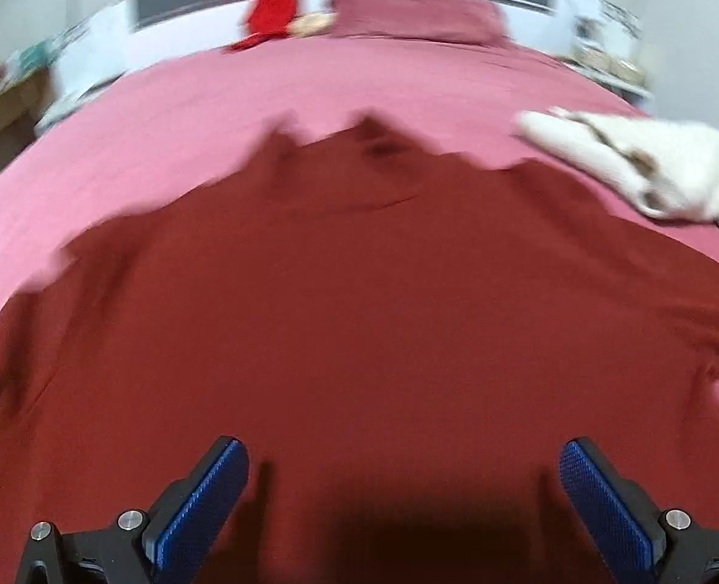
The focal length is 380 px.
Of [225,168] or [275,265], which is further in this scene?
[225,168]

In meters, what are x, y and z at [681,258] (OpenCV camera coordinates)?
(0.250, -0.035, 0.217)

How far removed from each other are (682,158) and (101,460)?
551 mm

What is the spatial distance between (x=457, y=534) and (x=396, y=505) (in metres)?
0.026

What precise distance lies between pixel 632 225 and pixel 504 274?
14.8cm

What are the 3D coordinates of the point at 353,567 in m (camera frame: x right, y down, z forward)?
(-0.005, 0.096, 0.108)

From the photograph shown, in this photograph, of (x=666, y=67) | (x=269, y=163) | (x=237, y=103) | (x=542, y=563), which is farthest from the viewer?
(x=666, y=67)

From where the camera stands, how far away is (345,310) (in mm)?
186

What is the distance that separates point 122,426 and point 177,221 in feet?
0.482

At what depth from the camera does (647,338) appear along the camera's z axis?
0.167 meters

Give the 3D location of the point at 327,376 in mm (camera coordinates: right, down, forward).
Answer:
(-14, 37, 162)

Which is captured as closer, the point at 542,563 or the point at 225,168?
the point at 542,563

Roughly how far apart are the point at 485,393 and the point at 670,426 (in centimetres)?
10.3

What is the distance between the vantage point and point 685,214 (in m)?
0.268

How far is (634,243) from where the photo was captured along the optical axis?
22.6 cm

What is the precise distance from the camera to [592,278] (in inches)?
7.84

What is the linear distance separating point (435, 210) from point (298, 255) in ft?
0.307

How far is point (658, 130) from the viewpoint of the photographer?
317 millimetres

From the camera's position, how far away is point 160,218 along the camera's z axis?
0.248 m

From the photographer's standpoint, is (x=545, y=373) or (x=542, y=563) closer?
(x=542, y=563)

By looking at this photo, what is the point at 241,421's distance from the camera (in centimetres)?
14.9

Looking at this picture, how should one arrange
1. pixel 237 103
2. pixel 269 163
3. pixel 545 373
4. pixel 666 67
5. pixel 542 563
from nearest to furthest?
pixel 542 563, pixel 545 373, pixel 269 163, pixel 237 103, pixel 666 67

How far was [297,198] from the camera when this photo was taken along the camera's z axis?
0.249 metres
